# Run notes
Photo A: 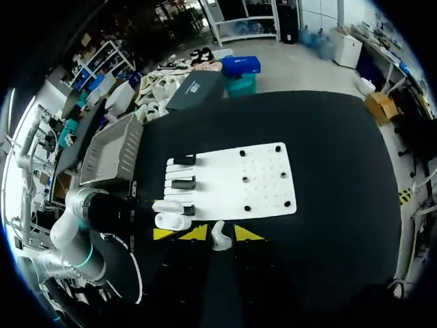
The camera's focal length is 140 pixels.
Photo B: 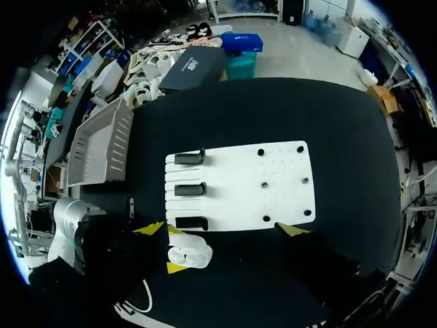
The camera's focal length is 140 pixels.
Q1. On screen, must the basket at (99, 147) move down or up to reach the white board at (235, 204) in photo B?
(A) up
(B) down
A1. (B) down

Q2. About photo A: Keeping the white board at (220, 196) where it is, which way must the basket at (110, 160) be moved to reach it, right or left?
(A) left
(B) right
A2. (B) right

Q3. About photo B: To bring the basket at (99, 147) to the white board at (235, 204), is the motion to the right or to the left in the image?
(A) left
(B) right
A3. (B) right

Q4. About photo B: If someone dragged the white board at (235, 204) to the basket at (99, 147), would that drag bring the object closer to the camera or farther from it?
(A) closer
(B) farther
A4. (B) farther

